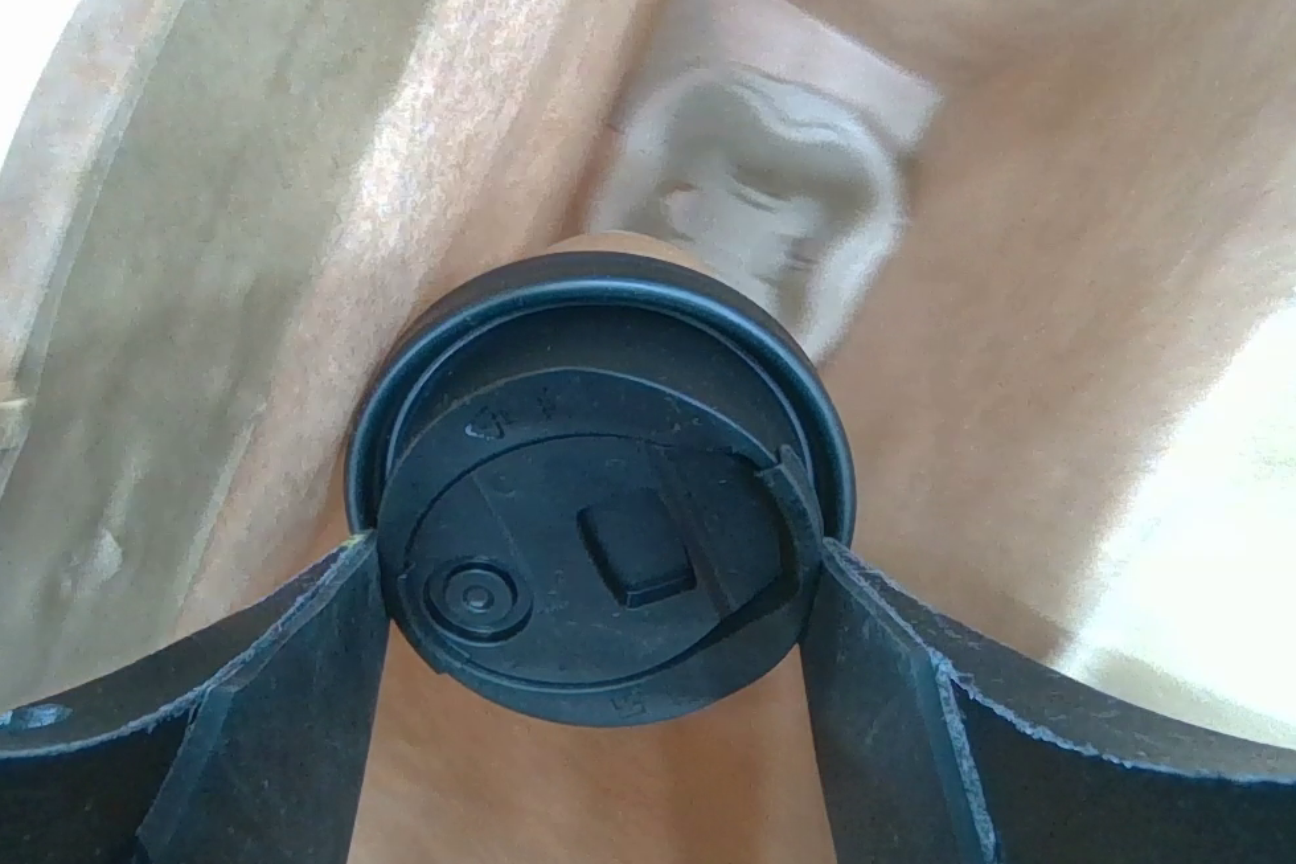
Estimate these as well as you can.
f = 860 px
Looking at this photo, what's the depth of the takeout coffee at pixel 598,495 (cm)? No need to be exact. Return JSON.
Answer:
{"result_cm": 13}
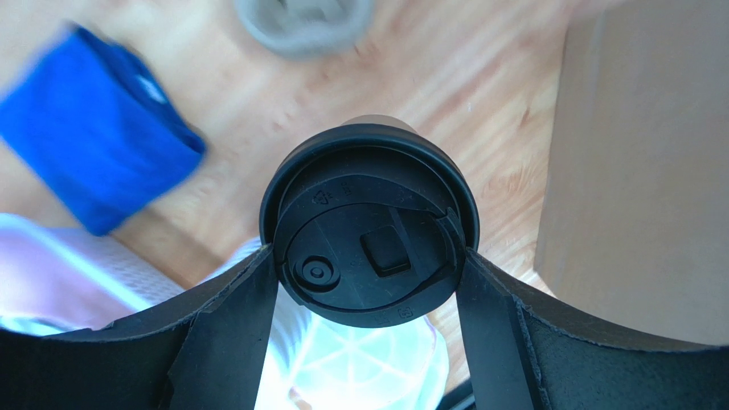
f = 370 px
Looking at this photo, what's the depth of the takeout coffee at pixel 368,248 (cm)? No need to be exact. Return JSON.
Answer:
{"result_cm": 13}
